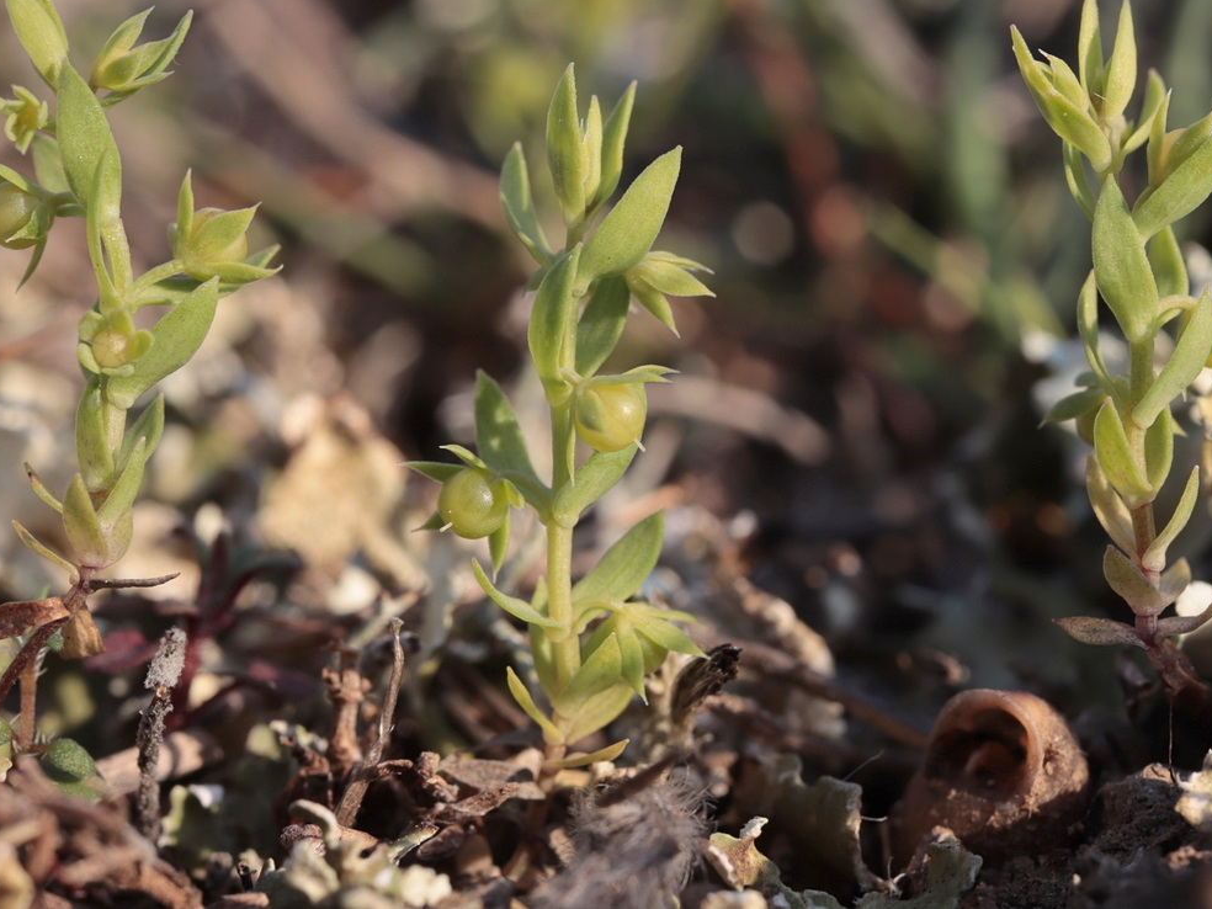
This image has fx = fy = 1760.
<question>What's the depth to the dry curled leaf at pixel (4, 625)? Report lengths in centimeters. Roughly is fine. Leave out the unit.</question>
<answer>7</answer>
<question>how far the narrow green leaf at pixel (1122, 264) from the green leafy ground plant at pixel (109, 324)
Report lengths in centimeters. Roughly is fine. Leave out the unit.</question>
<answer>4</answer>
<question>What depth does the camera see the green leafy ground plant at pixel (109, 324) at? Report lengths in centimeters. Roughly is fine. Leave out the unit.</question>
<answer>7</answer>
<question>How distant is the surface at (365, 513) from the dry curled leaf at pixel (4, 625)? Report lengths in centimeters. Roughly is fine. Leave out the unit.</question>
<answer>3</answer>
